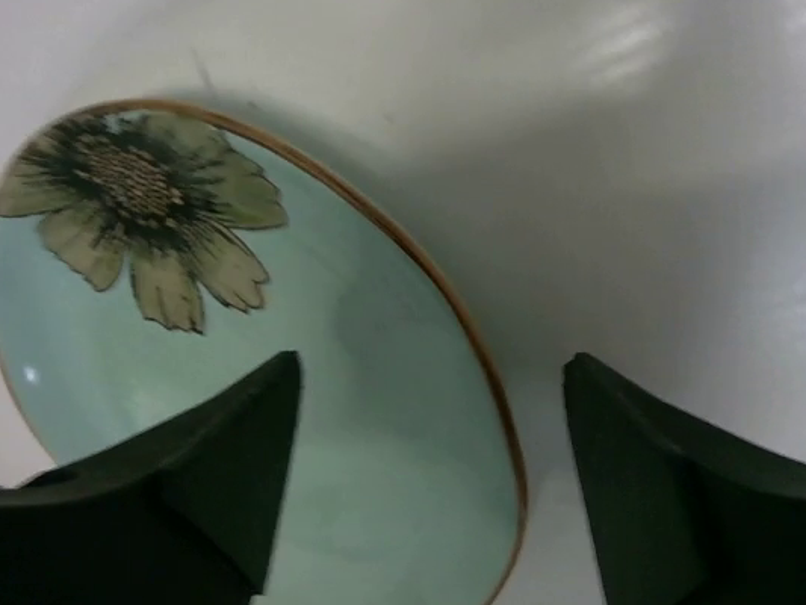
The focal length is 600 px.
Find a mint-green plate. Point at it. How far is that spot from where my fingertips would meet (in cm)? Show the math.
Where the fingertips would meet: pixel (432, 363), depth ≈ 14.9 cm
Mint-green plate: pixel (168, 247), depth ≈ 19.0 cm
Forward = object depth − fingertip depth = 19.0 − 14.9 = 4.1 cm
Right of the fingertips ≈ -8.5 cm
Down from the fingertips ≈ -3.1 cm
Straight-line distance = √(forward² + right² + down²) = √(4.1² + (-8.5)² + (-3.1)²) = 9.9 cm
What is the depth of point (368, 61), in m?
0.146
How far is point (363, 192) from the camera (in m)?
0.161
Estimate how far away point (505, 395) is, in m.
0.168
